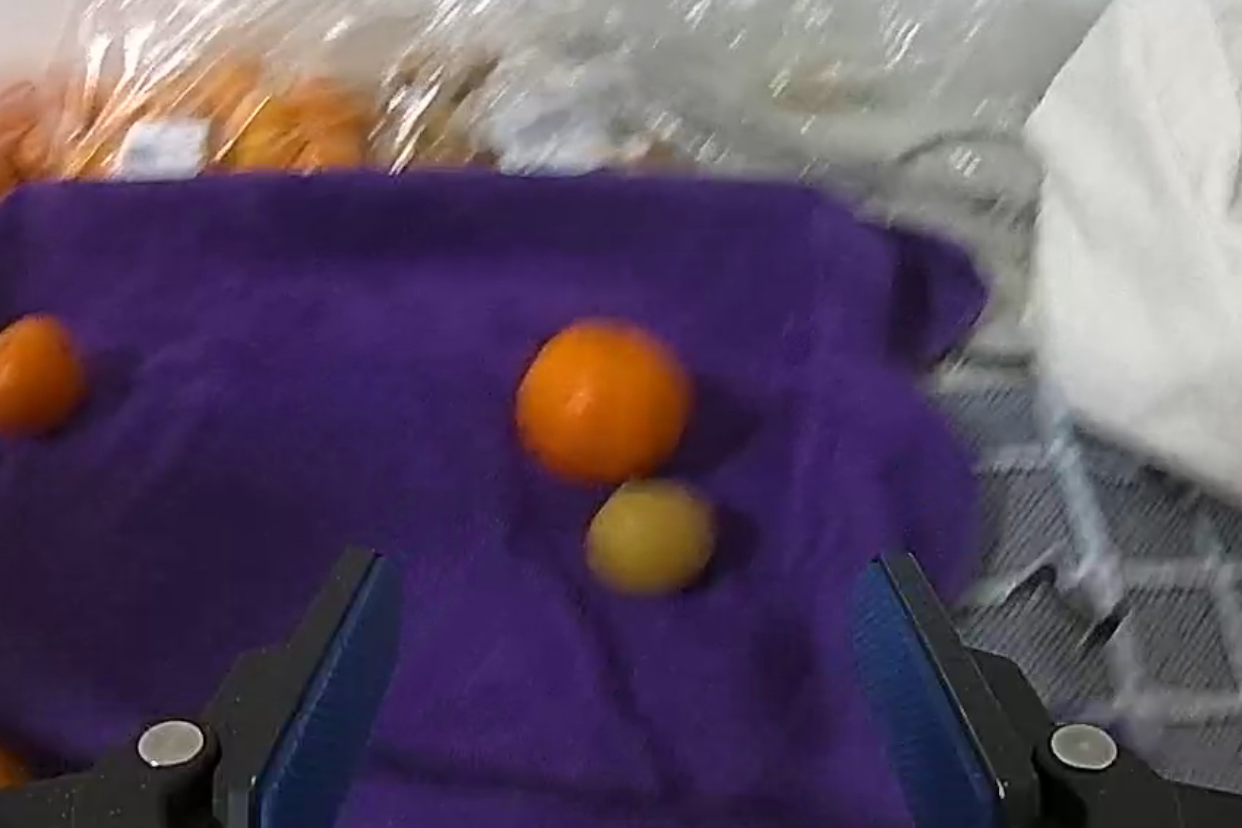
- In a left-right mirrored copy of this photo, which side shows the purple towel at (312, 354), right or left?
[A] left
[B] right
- [B]
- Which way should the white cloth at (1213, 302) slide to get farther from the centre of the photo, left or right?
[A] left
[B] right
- [B]
